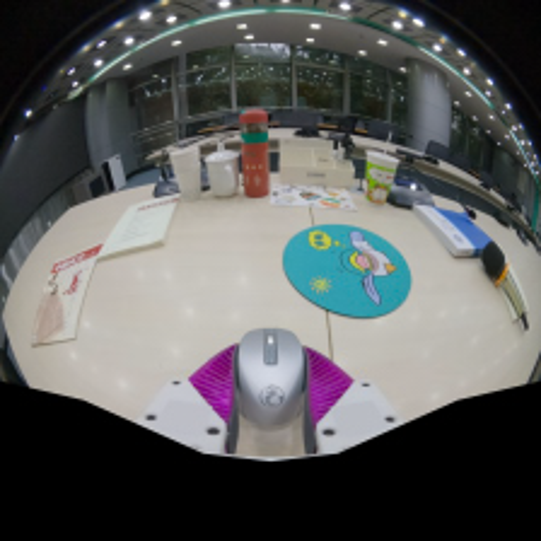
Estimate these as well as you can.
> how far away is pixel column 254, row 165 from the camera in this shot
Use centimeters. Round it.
45
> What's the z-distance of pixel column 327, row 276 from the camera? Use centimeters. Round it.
30
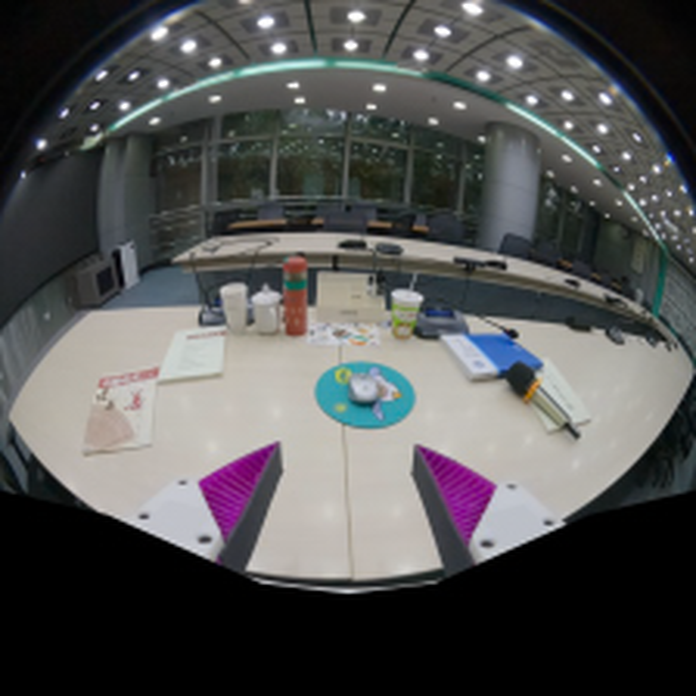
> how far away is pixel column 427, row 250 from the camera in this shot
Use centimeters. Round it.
215
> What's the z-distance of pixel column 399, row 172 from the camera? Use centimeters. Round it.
459
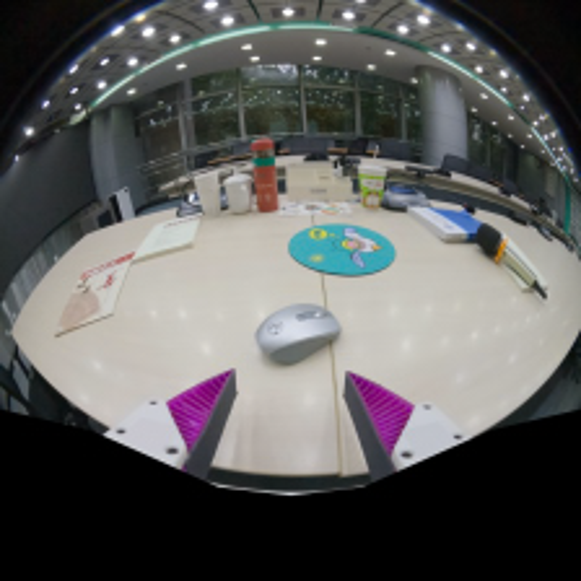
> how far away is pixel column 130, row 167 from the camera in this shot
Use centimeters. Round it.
351
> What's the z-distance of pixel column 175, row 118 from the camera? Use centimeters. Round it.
345
